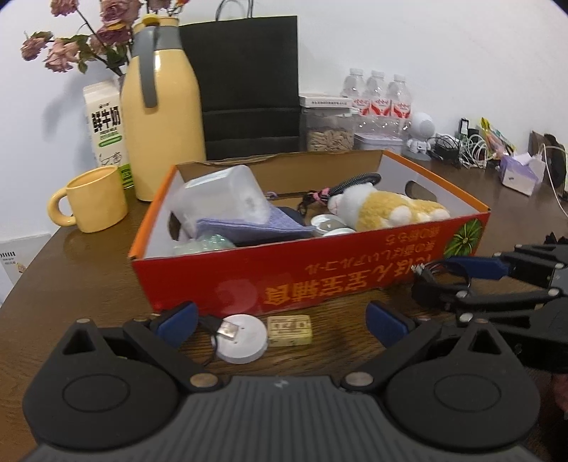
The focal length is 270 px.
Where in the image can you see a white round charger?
(241, 337)

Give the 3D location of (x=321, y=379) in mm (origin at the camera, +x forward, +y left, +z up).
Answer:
(60, -10, -36)

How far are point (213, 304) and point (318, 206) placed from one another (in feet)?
0.763

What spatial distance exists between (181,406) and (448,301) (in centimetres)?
16.0

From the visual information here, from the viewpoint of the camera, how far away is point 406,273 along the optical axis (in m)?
0.218

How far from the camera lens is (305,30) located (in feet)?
1.613

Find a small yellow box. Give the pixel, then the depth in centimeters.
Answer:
[289,330], 18.0 centimeters

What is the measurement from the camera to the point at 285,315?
0.191 m

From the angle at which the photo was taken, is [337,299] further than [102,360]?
Yes

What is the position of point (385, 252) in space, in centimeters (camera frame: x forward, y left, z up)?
(19.5, -8.1, -1.2)

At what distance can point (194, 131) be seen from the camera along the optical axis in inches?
15.31

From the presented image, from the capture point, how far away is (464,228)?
8.17 inches

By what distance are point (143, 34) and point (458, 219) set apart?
43.2cm

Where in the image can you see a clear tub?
(220,195)

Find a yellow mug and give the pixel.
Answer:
[94, 198]

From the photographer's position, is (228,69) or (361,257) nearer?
(361,257)

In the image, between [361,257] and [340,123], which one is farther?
[340,123]

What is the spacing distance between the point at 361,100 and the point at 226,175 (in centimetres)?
49.4

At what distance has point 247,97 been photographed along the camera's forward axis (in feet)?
1.549

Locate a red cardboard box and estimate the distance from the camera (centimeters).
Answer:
(319, 269), 18.7 centimeters

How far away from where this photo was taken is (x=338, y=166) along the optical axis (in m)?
0.394

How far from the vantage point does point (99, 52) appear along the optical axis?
1.136ft

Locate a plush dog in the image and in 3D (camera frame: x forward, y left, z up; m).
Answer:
(386, 210), at (0.218, -0.092, 0.024)
